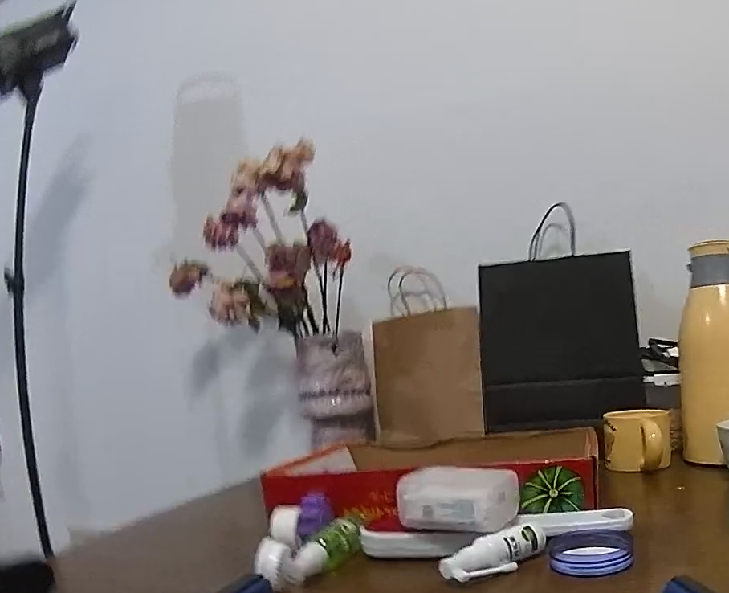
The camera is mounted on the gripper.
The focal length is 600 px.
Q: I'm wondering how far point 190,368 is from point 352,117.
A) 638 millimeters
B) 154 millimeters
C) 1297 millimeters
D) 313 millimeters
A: A
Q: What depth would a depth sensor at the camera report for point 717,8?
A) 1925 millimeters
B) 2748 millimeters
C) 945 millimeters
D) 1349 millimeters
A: C
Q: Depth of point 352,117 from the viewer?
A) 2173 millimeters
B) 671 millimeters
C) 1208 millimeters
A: C
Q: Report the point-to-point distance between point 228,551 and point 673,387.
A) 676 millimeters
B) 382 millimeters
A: A
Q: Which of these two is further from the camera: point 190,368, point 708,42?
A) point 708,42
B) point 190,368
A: B
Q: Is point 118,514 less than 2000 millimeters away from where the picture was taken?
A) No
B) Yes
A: B
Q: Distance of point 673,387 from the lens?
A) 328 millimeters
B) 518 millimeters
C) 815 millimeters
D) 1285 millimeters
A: C
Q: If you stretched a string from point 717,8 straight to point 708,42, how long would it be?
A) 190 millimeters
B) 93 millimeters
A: B
